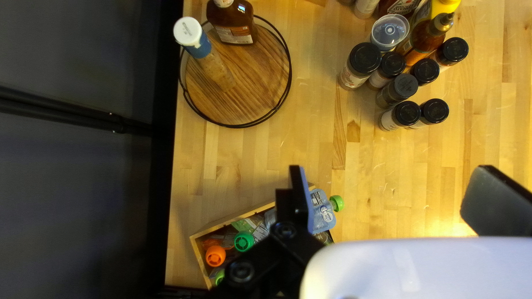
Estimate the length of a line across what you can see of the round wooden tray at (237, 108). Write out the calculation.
True span: about 18.4 cm
Opposite edges: (228, 45), (251, 126)
Apparent span = sqrt((251 - 228)^2 + (126 - 45)^2) = 84 px
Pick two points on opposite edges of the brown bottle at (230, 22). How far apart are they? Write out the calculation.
True span: about 8.0 cm
Opposite edges: (209, 22), (253, 22)
Apparent span = 253 - 209 = 44 px
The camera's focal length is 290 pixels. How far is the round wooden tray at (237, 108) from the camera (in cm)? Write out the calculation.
Depth = focal length * true span / apparent span = 290 * 18.4 / 84 = 63.5 cm
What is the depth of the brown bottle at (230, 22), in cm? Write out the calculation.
Depth = focal length * true span / apparent span = 290 * 8.0 / 44 = 52.7 cm
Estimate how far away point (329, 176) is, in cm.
63.0
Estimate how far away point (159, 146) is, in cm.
88.5
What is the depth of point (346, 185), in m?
0.626
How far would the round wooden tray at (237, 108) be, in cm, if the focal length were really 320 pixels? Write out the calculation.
Depth = focal length * true span / apparent span = 320 * 18.4 / 84 = 70.1 cm
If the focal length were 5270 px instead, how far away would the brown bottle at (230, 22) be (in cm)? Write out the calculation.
Depth = focal length * true span / apparent span = 5270 * 8.0 / 44 = 958.2 cm
